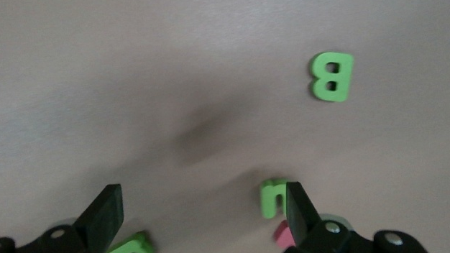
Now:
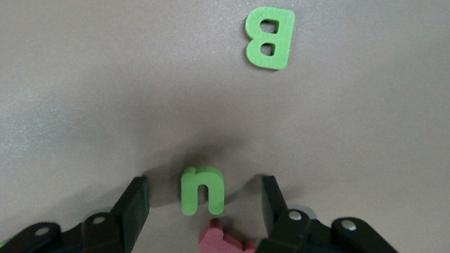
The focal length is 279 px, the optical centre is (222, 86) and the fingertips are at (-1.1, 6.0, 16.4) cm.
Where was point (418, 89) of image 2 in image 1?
out of view
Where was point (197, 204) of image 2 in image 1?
[275, 209]
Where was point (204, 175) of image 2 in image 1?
[280, 187]
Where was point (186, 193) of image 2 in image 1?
[266, 201]
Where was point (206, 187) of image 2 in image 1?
[279, 195]
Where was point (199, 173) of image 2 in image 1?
[277, 185]
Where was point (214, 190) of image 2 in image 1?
[285, 199]
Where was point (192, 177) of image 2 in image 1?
[271, 188]
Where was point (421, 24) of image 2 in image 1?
out of view
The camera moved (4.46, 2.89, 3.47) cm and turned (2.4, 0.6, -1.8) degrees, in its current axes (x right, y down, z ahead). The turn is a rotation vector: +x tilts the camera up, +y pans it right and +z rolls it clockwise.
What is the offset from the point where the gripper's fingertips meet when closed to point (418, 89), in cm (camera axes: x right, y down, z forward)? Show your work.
Match in image 1: out of view, so can't triangulate
Estimated depth ≈ 15.4 cm
Right of the camera = (x - centre x) * depth / focal length = (418 - 222) * 15.4 / 279 = 10.8 cm
Down from the camera = (y - centre y) * depth / focal length = (89 - 86) * 15.4 / 279 = 0.2 cm
Offset = (right, down, depth) - fingertips = (10.8, 0.2, 15.4) - (-1.1, 6.0, 16.4) = (11.9, -5.8, -1.0) cm
Between the fingers? no
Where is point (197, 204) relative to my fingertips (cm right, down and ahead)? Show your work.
Match in image 1: (275, 209)
Lens distortion: small
Without the rotation = (275, 209) rotated by (-2.4, -0.6, 1.8) degrees = (269, 225)
Disparity in x = 269 - 197 = 72 px
Pixels from centre = 269 - 222 = 47 px
Depth = (focal length * move right - pixels from centre * move ahead) / disparity = (279 * 4.46 - 47 * 3.47) / 72 = (1244.34 - 163.09) / 72 = 1081.25 / 72 = 15.0 cm
Right of the camera = (x - centre x) * depth / focal length = (197 - 222) * 15.0 / 279 = -1.3 cm
Down from the camera = (y - centre y) * depth / focal length = (204 - 86) * 15.0 / 279 = 6.3 cm
Offset = (right, down, depth) - fingertips = (-1.3, 6.3, 15.0) - (-1.1, 6.0, 16.4) = (-0.2, 0.3, -1.4) cm
Between the fingers? yes
